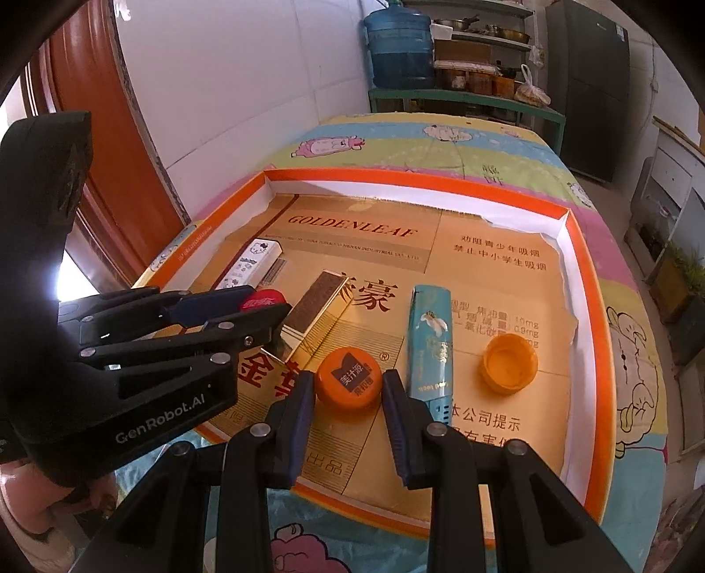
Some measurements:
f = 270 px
**Question:** The orange cap at column 348, row 382 — depth, in cm? Digits only.
**Answer:** 11.5

**Question:** The spot at column 320, row 425 — depth, in cm? Digits only.
**Answer:** 12.3

**Question:** The spot at column 436, row 95 — depth, in cm? Digits only.
**Answer:** 75.8

**Question:** The spot at column 365, row 348 — depth, in cm? Digits only.
**Answer:** 14.4

**Question:** The spot at column 191, row 439 — depth, in cm? Digits only.
**Answer:** 12.1

**Question:** The spot at column 246, row 260 — depth, in cm? Digits only.
**Answer:** 18.5

**Question:** Give the range difference of the spot at column 445, row 101 relative to the spot at column 523, row 292. Give it in cm. Digits only.
**Answer:** 112.7

